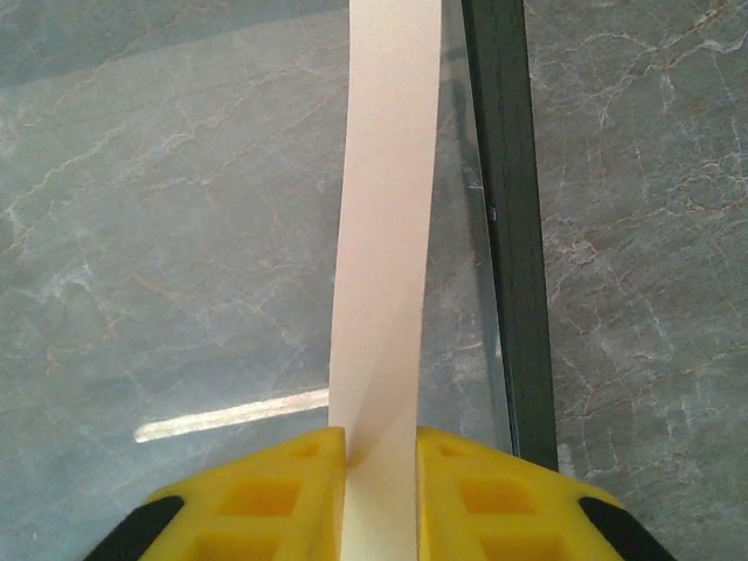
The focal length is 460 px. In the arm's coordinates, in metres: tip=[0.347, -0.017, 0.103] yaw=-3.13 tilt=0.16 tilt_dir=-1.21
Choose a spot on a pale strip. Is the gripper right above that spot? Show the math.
Pale strip: pixel (395, 34)
Where the gripper would land: (383, 415)
Gap right in the image ≈ 0.001 m
Gap up in the image ≈ 0.083 m
Image right, in the arm's axes = (cos(yaw), sin(yaw)) = (cos(-3.13), sin(-3.13)) = (-1.000, -0.012)
Image up, in the arm's axes = (-sin(yaw), cos(yaw)) = (0.012, -1.000)
Move = gap right × image right + gap up × image up = 0.001 × (-1.000, -0.012) + 0.083 × (0.012, -1.000) = (0.000, -0.083) m
Target = tip + move = (0.347, -0.017) + (0.000, -0.083) = (0.347, -0.100) m
Distance to move = √(0.000² + (-0.083)²) = 0.083 m
Lined up (within 0.02 m)? 0.083 ≥ 0.02, so no
